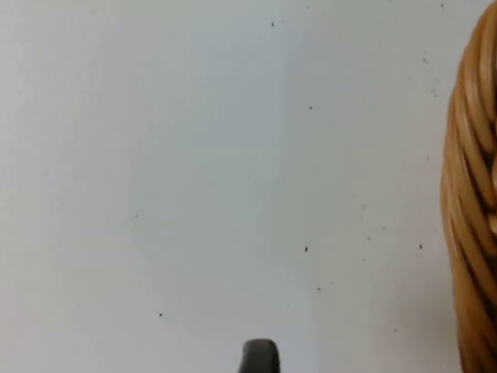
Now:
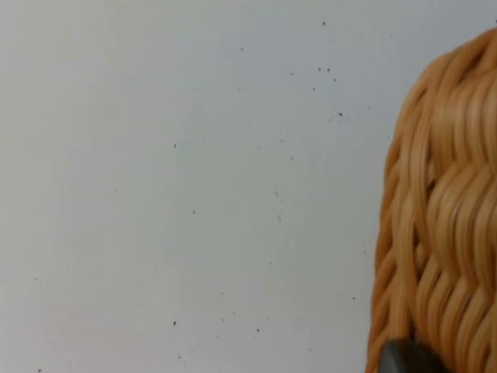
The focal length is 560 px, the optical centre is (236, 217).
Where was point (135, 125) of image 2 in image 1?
[220, 1]
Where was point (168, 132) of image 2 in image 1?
[263, 1]
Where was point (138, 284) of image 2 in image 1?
[257, 201]
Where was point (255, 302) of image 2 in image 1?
[415, 206]
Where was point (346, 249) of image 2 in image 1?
out of view
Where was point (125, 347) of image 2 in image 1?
[255, 275]
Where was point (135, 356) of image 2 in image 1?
[269, 284]
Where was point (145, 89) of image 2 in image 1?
out of view
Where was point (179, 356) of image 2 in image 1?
[322, 281]
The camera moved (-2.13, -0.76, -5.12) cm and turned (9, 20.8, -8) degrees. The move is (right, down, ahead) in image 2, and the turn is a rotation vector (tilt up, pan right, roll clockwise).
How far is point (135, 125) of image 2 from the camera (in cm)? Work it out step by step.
Match in image 1: (220, 1)
Lens distortion: small
With the camera's turn undone = (220, 1) rotated by (-9, -20.8, 8) degrees = (37, 72)
Parallax in x = 37 - 135 = -98 px
Pixels from centre = 37 - 236 = -199 px
Depth = (focal length * move right - pixels from centre * move ahead) / parallax = (560 * (-2.13) - (-199) * (-5.12)) / (-98) = (-1192.8 - 1018.88) / (-98) = -2211.68 / (-98) = 22.6 cm
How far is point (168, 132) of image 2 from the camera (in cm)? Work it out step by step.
Match in image 1: (263, 1)
Lens distortion: small
With the camera's turn undone = (263, 1) rotated by (-9, -20.8, 8) degrees = (82, 83)
Parallax in x = 82 - 168 = -86 px
Pixels from centre = 82 - 236 = -154 px
Depth = (focal length * move right - pixels from centre * move ahead) / parallax = (560 * (-2.13) - (-154) * (-5.12)) / (-86) = (-1192.8 - 788.48) / (-86) = -1981.28 / (-86) = 23.0 cm
